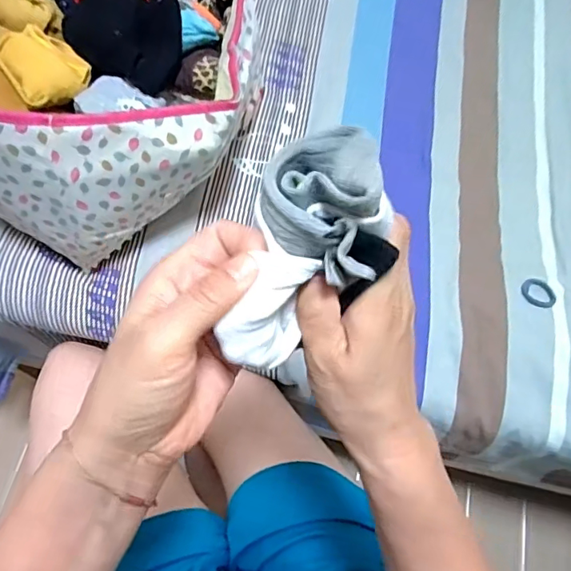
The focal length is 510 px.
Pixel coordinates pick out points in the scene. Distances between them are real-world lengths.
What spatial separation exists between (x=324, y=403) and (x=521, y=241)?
0.522 m

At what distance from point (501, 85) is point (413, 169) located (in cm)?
22.6

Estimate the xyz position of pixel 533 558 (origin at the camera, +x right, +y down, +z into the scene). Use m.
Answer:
(0.501, 0.553, 1.028)

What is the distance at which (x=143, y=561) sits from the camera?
482mm

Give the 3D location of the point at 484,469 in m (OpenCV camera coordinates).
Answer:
(0.299, 0.276, 0.763)

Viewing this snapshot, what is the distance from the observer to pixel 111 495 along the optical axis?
223 millimetres

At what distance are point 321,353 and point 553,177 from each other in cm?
62.9

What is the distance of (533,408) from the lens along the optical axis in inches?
23.20

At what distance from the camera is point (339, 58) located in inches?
31.24

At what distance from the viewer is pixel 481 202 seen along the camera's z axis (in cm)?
69.3

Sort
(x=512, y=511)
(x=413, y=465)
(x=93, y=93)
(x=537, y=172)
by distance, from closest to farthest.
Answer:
(x=413, y=465) → (x=93, y=93) → (x=537, y=172) → (x=512, y=511)

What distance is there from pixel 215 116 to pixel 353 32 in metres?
0.443

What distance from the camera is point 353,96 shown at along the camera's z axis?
0.768 metres

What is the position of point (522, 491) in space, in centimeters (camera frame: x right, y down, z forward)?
(49.3, 42.8, 105.6)

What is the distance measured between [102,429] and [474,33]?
874 millimetres

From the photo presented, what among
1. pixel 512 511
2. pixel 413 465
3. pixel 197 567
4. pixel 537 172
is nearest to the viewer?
pixel 413 465

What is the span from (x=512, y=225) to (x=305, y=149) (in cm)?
53.1

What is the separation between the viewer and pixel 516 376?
594 mm

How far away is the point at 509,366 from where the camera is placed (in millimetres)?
597

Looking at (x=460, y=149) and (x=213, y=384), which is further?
(x=460, y=149)

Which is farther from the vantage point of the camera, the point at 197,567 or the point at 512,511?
the point at 512,511

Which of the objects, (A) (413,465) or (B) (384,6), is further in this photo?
(B) (384,6)

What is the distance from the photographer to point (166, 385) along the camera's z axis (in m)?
0.200
